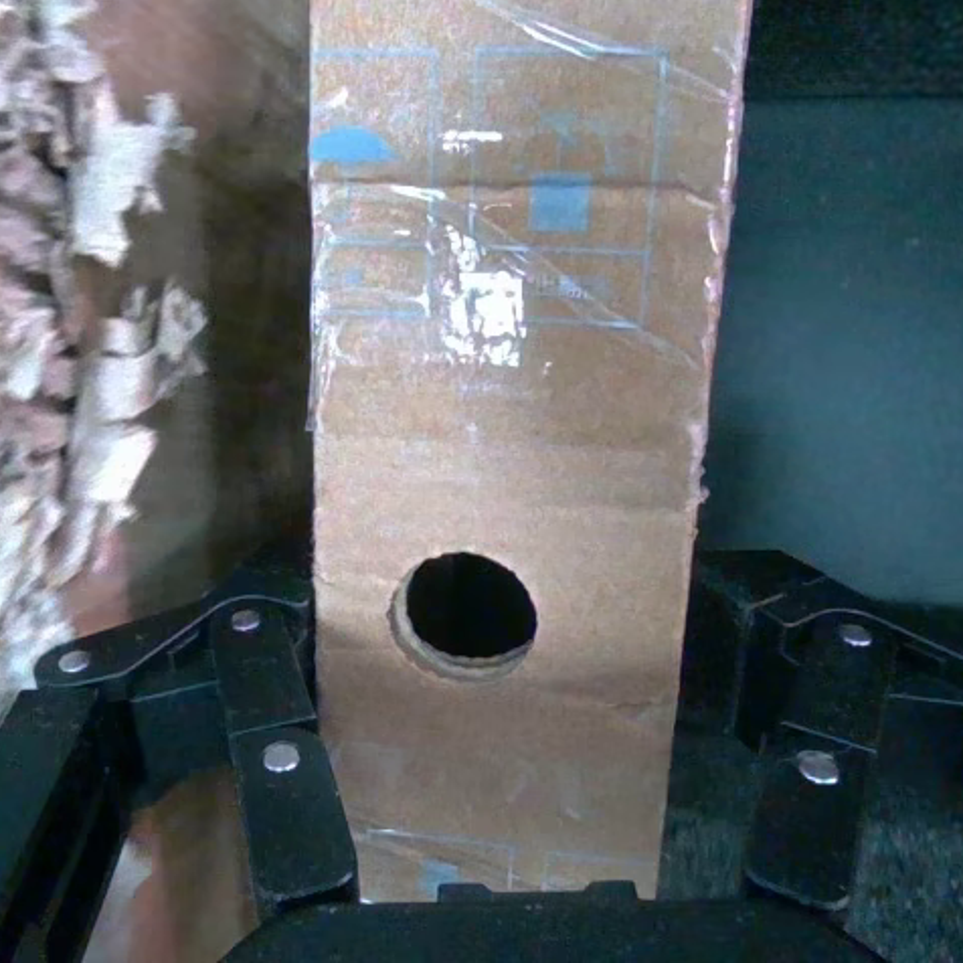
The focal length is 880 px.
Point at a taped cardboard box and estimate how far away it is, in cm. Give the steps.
Pixel: (524, 118)
Opposite edges: (314, 446), (703, 446)
Size in the image = 703 − 314 = 389 px
Actual size ≈ 5.4 cm
Depth = focal length × actual size / size in the image = 880 × 5.4 / 389 = 12.2 cm
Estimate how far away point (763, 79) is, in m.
0.258
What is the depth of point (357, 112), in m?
0.116
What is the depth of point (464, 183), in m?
0.116
